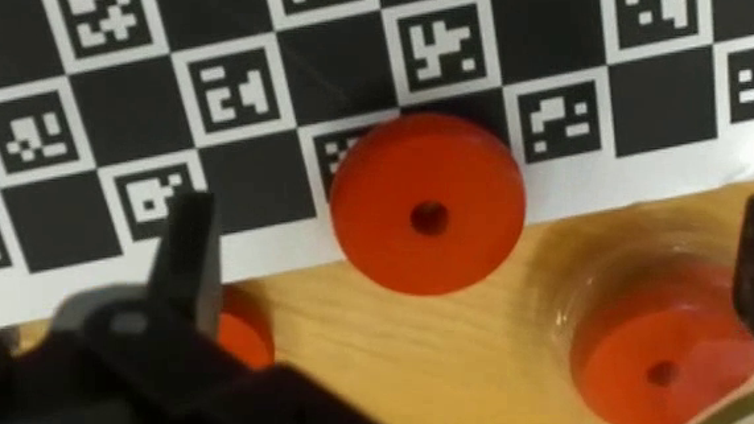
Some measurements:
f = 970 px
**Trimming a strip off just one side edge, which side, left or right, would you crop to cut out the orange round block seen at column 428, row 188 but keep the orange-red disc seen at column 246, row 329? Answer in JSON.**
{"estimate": "right"}

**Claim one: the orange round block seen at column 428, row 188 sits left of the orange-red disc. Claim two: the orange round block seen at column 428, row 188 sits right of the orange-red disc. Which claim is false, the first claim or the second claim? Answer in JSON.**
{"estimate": "the first claim"}

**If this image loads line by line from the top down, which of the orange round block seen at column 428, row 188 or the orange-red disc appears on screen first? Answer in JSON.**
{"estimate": "the orange round block"}

